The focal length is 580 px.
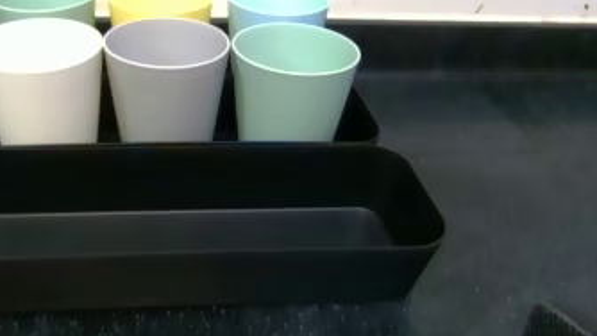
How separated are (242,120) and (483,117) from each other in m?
0.224

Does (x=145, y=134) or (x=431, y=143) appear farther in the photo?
(x=431, y=143)

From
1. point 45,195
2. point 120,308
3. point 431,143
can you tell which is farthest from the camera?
point 431,143

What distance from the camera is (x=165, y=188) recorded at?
32.9 cm

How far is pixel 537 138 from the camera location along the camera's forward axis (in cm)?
46.6

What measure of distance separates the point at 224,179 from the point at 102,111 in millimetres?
99

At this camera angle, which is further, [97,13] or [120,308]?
[97,13]

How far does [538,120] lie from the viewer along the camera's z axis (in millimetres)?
493

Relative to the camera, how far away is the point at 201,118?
0.343 meters

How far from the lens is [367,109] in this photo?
382mm

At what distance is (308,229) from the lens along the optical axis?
343 millimetres

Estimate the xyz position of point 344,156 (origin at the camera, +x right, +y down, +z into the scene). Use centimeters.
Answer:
(2.5, -0.7, 33.8)

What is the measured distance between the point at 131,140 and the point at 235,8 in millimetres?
122

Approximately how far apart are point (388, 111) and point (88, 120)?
24.0 centimetres

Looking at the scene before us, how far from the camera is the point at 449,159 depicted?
0.427m

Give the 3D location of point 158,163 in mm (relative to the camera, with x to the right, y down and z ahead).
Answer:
(-79, -2, 319)

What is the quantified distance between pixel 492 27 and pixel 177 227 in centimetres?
34.0

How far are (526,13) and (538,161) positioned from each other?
0.540 feet

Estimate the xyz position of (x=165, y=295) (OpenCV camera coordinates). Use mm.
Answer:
(-65, 62, 276)

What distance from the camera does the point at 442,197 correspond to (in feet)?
1.275

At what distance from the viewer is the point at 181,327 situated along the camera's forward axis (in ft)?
0.902

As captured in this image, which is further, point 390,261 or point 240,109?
point 240,109

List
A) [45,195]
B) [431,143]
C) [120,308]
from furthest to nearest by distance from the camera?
[431,143], [45,195], [120,308]
